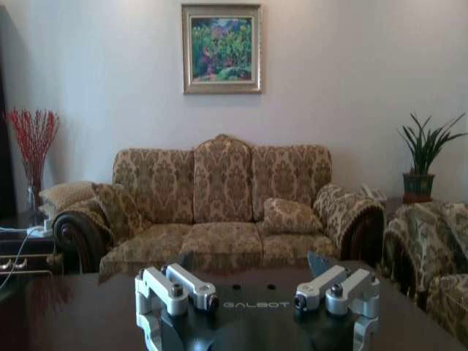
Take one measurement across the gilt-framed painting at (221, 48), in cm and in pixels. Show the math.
Physical size ≈ 78.0 cm
Edges: (183, 48), (260, 48)
Size in the image = 260 - 183 = 77 px
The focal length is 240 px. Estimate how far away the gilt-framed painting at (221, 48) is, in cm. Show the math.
Distance = focal length * physical size / size in the image = 240 * 78.0 / 77 = 243.1 cm
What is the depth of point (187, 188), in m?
2.178
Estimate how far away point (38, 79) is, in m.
2.378
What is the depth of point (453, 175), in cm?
262.3
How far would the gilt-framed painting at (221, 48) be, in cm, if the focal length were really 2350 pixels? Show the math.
Distance = focal length * physical size / size in the image = 2350 * 78.0 / 77 = 2380.5 cm
